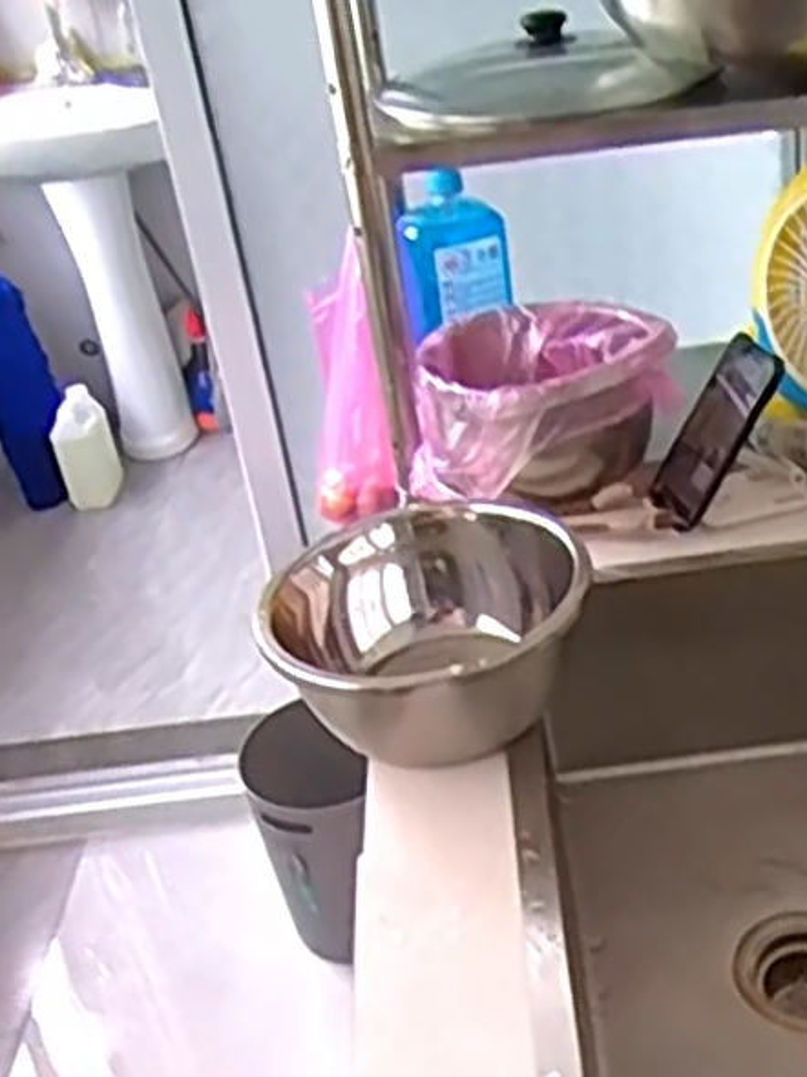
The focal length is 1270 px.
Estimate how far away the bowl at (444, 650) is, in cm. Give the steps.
Endpoints: (253, 616), (579, 616)
True size ≈ 23.2 cm
Apparent size = 579 - 253 = 326 px
Depth = focal length × true size / apparent size = 1270 × 23.2 / 326 = 90.4 cm
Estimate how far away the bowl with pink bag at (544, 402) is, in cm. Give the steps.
Endpoints: (413, 395), (677, 395)
True size ≈ 24.7 cm
Apparent size = 677 - 413 = 264 px
Depth = focal length × true size / apparent size = 1270 × 24.7 / 264 = 118.8 cm
